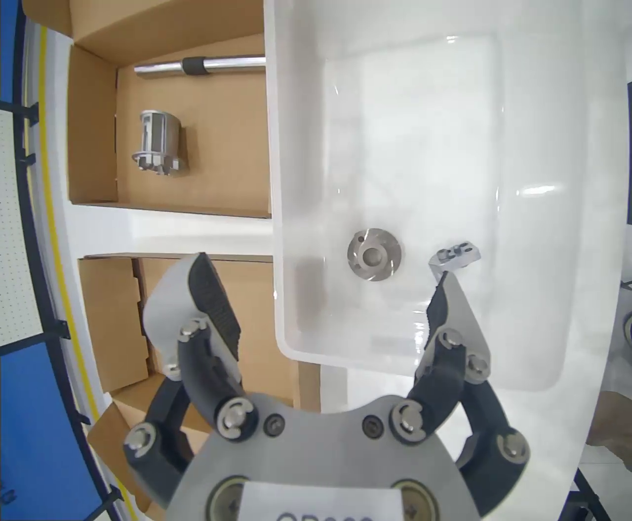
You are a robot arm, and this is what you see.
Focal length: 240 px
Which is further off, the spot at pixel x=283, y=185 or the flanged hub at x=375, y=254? flanged hub at x=375, y=254
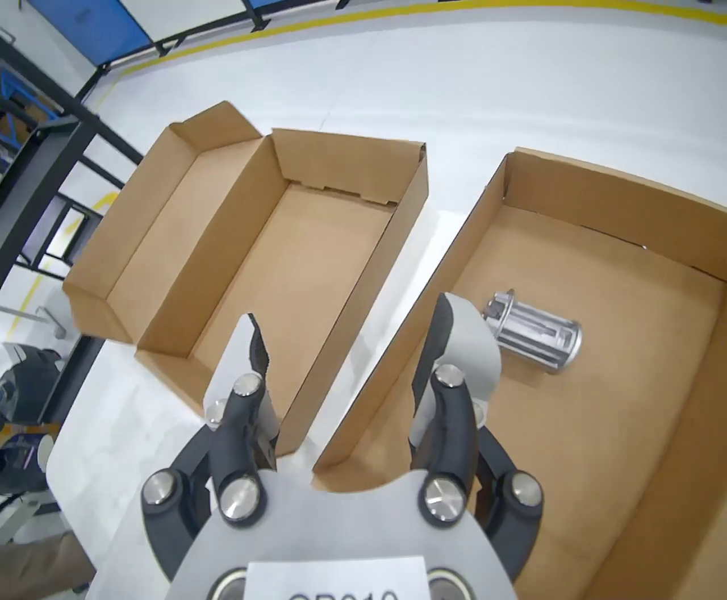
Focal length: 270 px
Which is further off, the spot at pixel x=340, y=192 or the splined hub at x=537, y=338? spot at pixel x=340, y=192
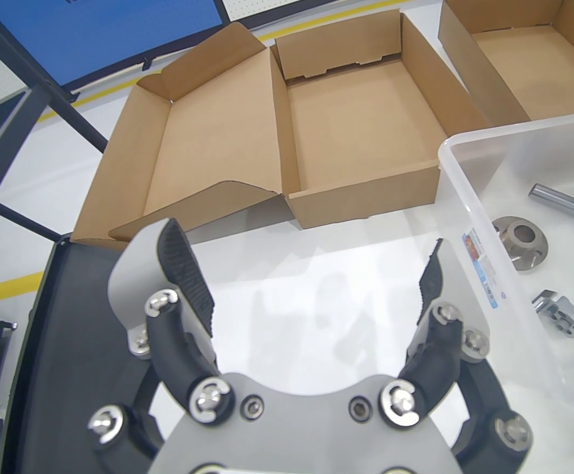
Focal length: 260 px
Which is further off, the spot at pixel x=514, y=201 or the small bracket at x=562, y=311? spot at pixel x=514, y=201
